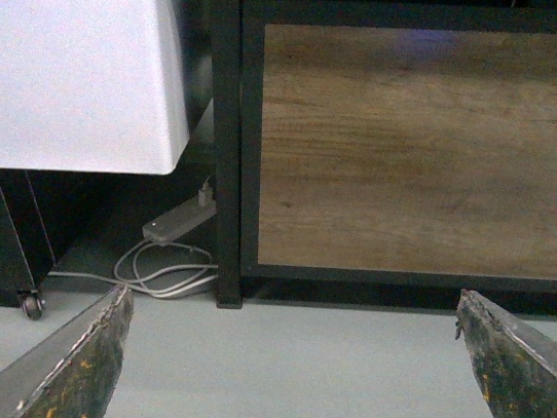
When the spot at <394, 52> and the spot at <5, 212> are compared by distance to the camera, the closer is the spot at <394, 52>.
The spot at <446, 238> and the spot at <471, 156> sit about 150 millimeters from each other.
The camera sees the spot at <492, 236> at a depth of 695 millimeters.
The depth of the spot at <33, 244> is 744 millimeters.
